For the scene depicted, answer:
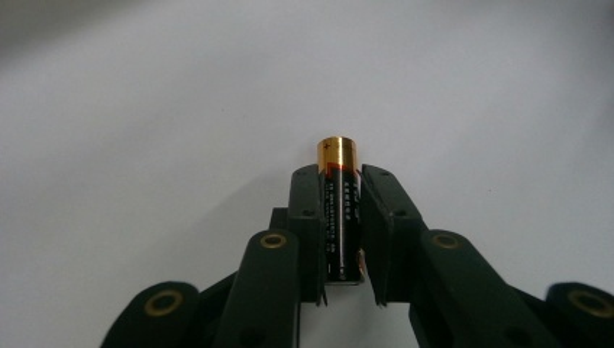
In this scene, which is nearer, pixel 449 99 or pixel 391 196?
pixel 391 196

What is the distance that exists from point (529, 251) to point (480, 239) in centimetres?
1.9

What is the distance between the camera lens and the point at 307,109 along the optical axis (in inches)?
5.22

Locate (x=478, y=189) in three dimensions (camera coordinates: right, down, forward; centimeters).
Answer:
(6.9, 0.6, 12.6)

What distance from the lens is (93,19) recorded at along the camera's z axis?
5.53 inches

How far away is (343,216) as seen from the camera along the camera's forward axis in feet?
0.298

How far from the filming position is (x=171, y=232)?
10.7 centimetres

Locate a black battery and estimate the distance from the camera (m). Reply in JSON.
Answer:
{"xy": [341, 218], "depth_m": 0.091}

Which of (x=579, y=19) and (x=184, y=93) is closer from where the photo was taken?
(x=184, y=93)

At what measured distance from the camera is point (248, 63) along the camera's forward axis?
14.0 cm

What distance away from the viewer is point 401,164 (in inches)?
4.98

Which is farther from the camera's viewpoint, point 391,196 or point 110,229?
point 110,229

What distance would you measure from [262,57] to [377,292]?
0.361ft

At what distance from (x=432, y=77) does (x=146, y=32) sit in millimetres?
132

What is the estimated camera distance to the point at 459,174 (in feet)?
0.419

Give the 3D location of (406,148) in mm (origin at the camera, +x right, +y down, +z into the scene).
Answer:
(41, -11, 130)

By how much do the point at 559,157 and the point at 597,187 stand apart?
0.018 metres

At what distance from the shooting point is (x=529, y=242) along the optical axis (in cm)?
11.9
